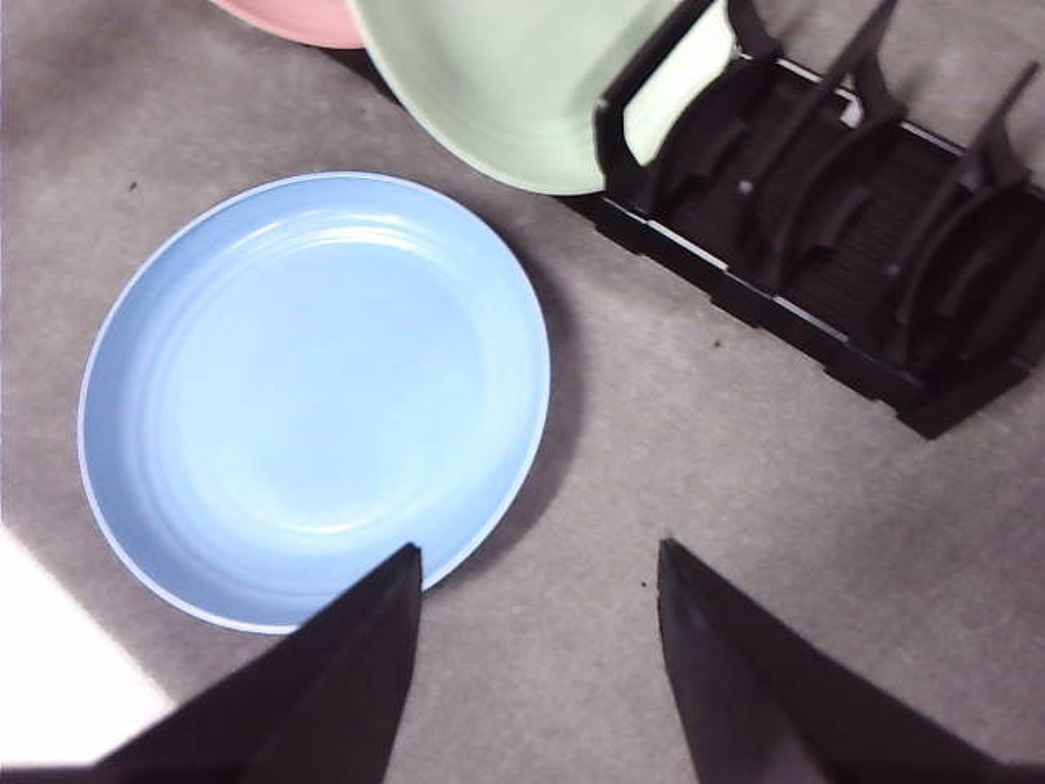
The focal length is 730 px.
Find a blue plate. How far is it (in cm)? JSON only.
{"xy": [309, 394], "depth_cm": 32.5}
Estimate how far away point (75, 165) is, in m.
0.384
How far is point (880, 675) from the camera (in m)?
0.275
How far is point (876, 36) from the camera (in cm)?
29.4
